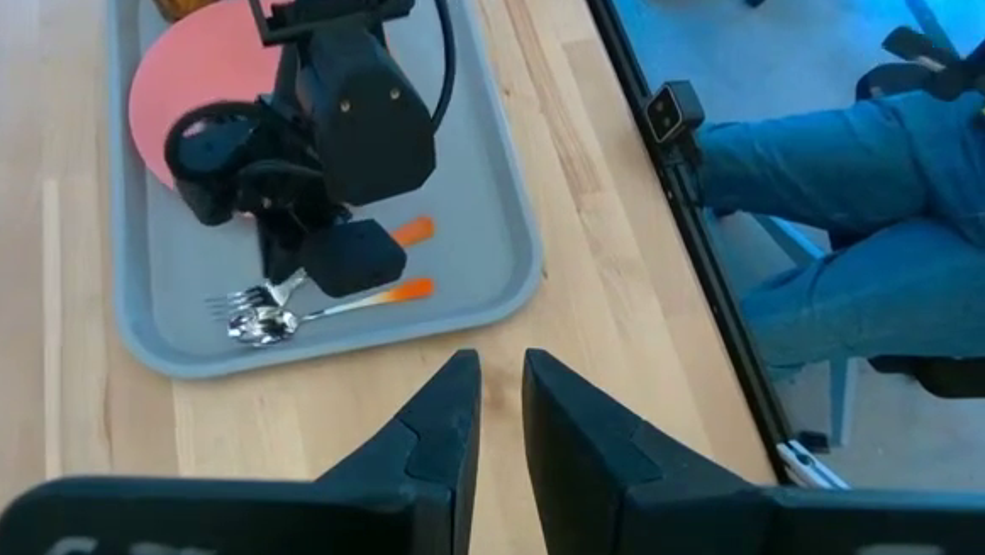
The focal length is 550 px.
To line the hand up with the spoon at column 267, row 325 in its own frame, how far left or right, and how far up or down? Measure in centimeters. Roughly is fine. It's 16cm to the left and 14cm down in the gripper's frame.
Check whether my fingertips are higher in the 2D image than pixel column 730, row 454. Yes.
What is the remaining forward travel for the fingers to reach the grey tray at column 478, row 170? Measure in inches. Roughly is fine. The grey tray at column 478, row 170: 17in.
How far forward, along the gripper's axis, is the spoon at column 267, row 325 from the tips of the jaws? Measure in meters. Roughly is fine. The spoon at column 267, row 325 is 0.32m ahead.
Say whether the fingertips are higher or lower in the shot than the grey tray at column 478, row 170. The fingertips are lower in the shot.
